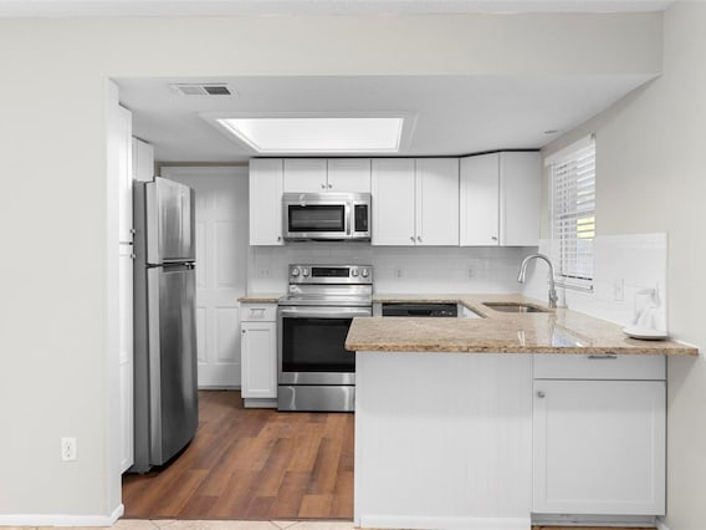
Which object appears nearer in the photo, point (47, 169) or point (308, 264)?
point (47, 169)

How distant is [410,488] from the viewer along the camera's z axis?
89.6 inches

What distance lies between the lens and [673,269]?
2231 millimetres

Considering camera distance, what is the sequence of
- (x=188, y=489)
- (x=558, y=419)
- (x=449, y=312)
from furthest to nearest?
(x=449, y=312) > (x=188, y=489) > (x=558, y=419)

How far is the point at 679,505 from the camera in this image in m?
2.12

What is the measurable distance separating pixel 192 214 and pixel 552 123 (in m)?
2.45

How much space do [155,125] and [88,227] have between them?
3.67 ft

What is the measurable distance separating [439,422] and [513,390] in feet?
1.20

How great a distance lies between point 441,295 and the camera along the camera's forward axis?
4622mm

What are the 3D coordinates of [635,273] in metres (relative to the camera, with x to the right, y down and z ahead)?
(1.45, 0.04, 2.54)

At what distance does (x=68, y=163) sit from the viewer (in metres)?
2.44

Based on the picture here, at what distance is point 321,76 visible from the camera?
2.38 m

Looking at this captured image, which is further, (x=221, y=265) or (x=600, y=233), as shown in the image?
(x=221, y=265)

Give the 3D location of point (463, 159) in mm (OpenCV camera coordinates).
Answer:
(965, -920, 4399)

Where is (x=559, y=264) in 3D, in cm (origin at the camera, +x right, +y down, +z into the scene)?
(153, 0, 368)

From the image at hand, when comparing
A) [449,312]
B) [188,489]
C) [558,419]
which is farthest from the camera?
[449,312]

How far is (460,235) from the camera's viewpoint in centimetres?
442

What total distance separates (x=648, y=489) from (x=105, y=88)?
3.10 meters

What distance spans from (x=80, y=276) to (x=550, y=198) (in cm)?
324

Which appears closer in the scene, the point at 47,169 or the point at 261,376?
the point at 47,169

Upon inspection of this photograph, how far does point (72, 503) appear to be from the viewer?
2434mm

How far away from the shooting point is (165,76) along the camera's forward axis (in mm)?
2404

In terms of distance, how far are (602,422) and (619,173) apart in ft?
4.40
